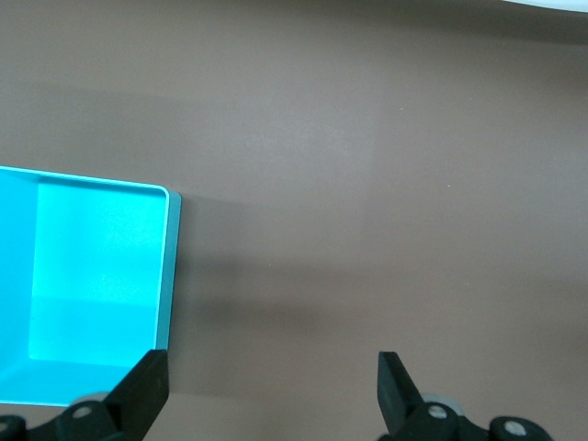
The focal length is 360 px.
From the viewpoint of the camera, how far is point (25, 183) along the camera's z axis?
1.715 ft

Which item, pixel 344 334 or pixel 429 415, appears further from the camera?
pixel 344 334

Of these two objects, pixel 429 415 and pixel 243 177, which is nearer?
pixel 429 415

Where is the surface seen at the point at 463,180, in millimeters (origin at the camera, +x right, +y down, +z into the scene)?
(279, -74, 593)

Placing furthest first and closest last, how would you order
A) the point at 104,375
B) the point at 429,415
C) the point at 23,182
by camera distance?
the point at 104,375
the point at 23,182
the point at 429,415

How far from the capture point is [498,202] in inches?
23.64

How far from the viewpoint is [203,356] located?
601mm

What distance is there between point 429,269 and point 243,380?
37.2cm

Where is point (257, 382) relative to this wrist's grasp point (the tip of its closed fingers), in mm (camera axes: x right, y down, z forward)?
(-57, 210, 447)

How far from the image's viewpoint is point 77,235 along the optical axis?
56.1 cm

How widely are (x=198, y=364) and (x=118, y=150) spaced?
375mm

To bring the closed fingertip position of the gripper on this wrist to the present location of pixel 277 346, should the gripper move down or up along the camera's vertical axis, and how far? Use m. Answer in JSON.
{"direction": "down", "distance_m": 0.146}

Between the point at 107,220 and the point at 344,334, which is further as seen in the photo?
the point at 344,334

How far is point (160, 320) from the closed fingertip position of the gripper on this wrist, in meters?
0.39

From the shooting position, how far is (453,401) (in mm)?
632

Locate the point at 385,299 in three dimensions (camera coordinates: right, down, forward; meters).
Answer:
(0.151, 0.129, 0.608)

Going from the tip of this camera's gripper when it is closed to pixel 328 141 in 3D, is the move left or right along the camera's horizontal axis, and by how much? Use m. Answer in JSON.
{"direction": "right", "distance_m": 0.061}

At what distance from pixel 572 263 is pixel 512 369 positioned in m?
0.22

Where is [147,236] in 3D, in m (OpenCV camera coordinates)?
(-0.239, 0.019, 0.567)

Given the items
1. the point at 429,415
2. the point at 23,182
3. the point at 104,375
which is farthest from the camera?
the point at 104,375

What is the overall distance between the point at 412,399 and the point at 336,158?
0.49 metres

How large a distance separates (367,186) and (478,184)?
0.19m

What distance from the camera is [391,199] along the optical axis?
1.934ft

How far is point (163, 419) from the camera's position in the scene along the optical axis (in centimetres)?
60.9

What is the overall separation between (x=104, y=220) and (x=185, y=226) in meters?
0.13

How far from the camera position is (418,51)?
1.857ft

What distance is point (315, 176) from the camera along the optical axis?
579mm
